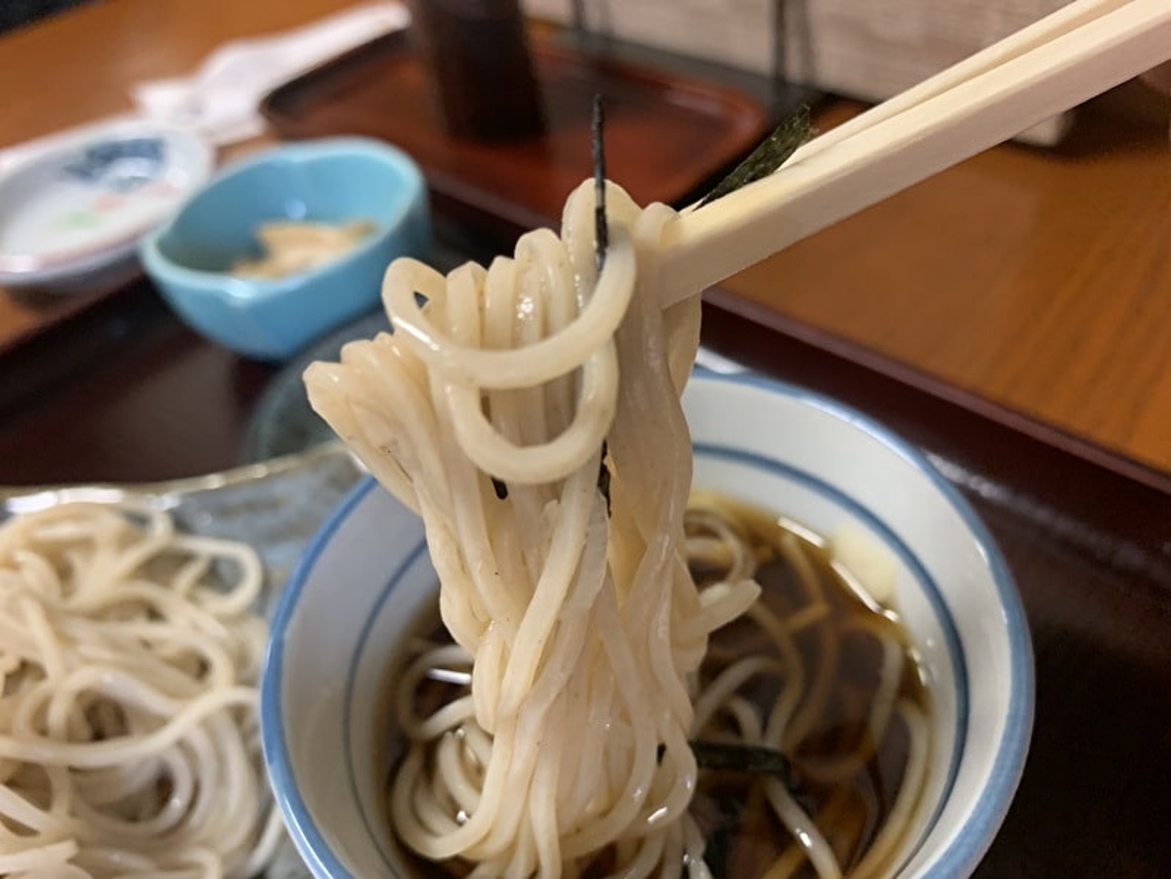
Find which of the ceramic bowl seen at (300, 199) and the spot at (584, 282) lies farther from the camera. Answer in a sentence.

Of the two, the ceramic bowl seen at (300, 199) and the spot at (584, 282), the farther is the ceramic bowl seen at (300, 199).

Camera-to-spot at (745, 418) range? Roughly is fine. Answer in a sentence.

The depth of the spot at (745, 418) is 0.40 m.

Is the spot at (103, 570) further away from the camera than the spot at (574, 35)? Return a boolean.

false

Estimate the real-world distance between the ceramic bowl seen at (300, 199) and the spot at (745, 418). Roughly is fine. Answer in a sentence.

The actual distance between the ceramic bowl seen at (300, 199) and the spot at (745, 418) is close to 0.22 m.

